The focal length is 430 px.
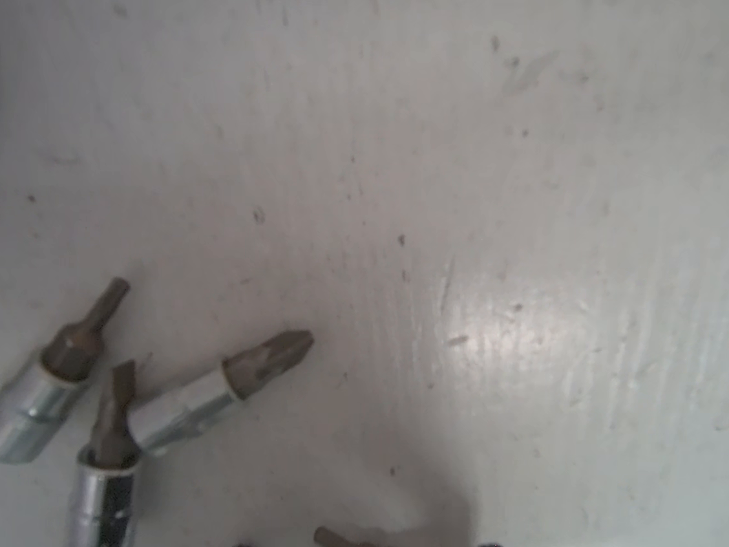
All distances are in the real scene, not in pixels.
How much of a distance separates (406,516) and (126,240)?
0.08 metres

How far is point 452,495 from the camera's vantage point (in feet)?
0.31

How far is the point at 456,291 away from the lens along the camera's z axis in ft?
0.27

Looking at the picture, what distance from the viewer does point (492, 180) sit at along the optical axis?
0.08 metres

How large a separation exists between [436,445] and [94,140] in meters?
0.08

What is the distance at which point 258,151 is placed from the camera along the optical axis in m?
0.07

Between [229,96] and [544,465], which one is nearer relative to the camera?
[229,96]

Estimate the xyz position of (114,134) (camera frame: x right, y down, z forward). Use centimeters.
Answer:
(-3.8, -2.0, 6.4)

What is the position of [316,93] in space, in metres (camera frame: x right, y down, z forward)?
(-0.008, -0.026, 0.068)

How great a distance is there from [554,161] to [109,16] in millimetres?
72

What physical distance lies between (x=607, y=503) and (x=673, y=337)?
0.130 feet

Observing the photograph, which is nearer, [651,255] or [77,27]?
[77,27]

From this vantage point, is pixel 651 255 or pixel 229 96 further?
pixel 651 255

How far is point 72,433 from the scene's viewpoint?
7.6cm

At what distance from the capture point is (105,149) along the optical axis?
0.211ft

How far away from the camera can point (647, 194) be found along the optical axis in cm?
8.3

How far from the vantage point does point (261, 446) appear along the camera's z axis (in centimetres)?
8.3

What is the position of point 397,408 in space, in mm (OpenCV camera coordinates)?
(6, 25, 87)

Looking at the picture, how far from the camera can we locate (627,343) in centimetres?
9.2

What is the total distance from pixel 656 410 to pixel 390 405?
5.8 centimetres

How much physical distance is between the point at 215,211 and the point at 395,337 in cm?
3.8
